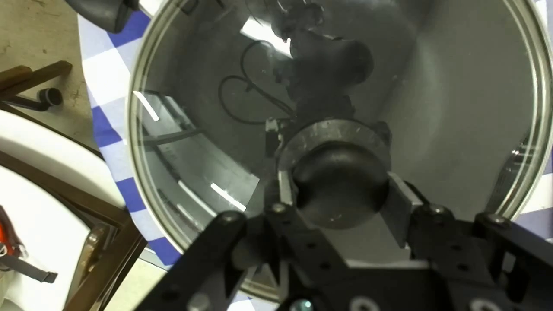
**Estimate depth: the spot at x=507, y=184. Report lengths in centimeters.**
21 centimeters

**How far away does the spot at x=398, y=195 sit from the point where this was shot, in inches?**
6 inches

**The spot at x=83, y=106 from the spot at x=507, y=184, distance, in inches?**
51 inches

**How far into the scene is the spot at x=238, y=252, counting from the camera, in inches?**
4 inches

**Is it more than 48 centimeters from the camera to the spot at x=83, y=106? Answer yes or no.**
yes

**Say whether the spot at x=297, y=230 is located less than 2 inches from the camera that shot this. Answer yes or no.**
no

